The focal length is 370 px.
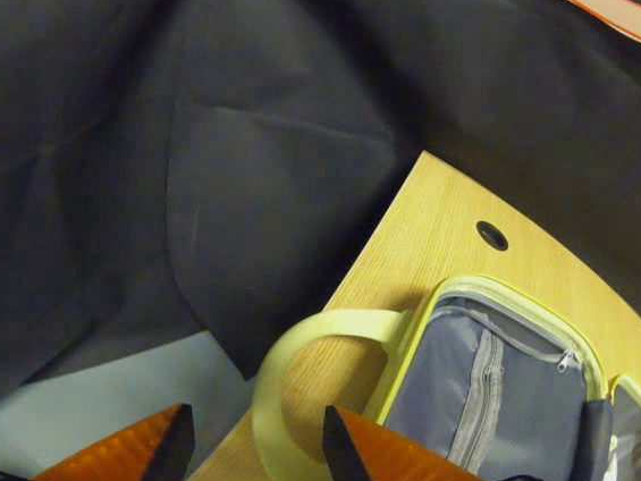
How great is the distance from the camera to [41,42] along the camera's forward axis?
0.260 m

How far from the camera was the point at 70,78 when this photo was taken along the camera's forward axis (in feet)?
1.094

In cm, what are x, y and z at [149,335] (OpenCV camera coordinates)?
(-48.6, 30.7, 92.2)

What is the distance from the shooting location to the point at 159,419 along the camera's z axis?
11.4 cm

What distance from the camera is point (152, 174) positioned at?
0.584 metres

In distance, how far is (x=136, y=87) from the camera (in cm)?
44.2

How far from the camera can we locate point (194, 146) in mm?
597

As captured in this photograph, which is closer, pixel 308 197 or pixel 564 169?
pixel 564 169

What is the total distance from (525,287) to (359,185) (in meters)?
0.374

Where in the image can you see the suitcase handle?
(275, 395)

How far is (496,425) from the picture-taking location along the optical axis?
219 mm

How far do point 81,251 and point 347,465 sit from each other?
62.1cm

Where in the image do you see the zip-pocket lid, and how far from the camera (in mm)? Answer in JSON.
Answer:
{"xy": [502, 395], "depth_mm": 240}

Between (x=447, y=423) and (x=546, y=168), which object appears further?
(x=546, y=168)

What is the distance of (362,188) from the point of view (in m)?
0.693

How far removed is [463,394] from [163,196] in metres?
0.627

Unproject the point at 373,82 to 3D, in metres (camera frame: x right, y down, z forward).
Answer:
(0.095, -0.291, 0.536)

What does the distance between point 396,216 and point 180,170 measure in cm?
41.9

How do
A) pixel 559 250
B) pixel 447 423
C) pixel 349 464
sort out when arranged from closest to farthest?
pixel 349 464
pixel 447 423
pixel 559 250
